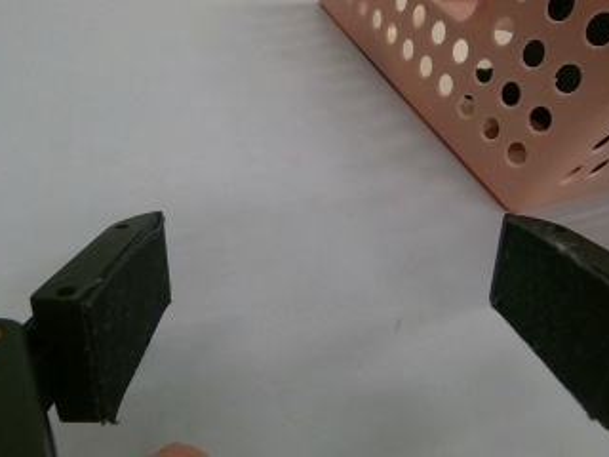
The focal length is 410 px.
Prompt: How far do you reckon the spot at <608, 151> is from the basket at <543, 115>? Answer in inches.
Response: 1.3 in

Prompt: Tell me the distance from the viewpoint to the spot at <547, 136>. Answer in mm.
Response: 153 mm

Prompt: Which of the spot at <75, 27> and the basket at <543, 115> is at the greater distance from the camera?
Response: the spot at <75, 27>

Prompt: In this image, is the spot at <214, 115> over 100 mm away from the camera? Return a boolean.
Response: true

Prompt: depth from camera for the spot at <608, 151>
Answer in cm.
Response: 15.8 cm

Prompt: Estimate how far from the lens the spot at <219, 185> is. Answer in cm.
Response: 17.5 cm

